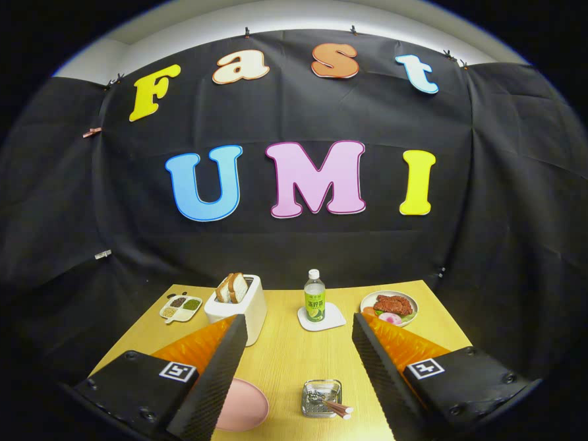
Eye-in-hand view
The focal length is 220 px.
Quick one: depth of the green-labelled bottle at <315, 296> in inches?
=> ~22.6 in
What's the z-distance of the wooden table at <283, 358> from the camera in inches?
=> ~18.3 in
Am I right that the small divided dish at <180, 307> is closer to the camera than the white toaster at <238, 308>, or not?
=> no
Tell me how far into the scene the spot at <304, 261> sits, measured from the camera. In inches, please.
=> ~33.3 in
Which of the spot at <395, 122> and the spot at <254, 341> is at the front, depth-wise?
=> the spot at <254, 341>
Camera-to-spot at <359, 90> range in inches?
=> ~24.9 in
